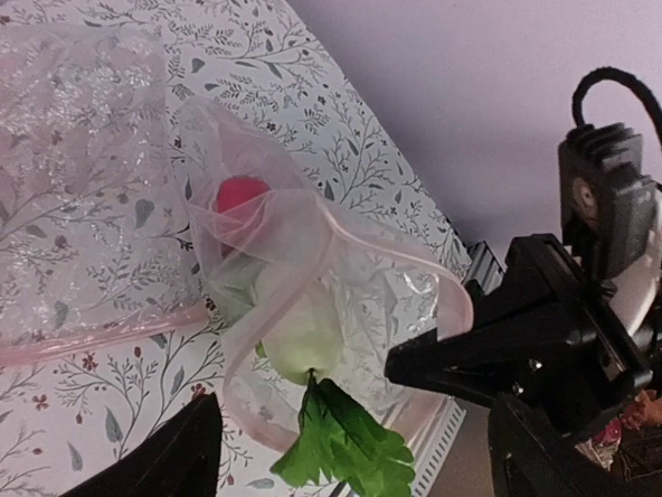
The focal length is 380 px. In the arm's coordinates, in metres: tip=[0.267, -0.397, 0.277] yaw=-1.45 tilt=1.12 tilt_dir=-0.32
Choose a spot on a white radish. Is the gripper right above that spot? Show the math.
White radish: at (306, 343)
Spot straight below the gripper: (151, 399)
Error right in the image ≈ 0.057 m
Error up in the image ≈ 0.044 m
Image right, in the arm's axes = (cos(yaw), sin(yaw)) = (cos(-1.45), sin(-1.45)) = (0.121, -0.993)
Image up, in the arm's axes = (-sin(yaw), cos(yaw)) = (0.993, 0.121)
Move = error right × image right + error up × image up = 0.057 × (0.121, -0.993) + 0.044 × (0.993, 0.121) = (0.051, -0.051) m
New position = tip + move = (0.267, -0.397) + (0.051, -0.051) = (0.318, -0.448) m
Length of the move = √(0.051² + (-0.051)²) = 0.072 m
Lined up (within 0.02 m)? 0.072 ≥ 0.02, so no
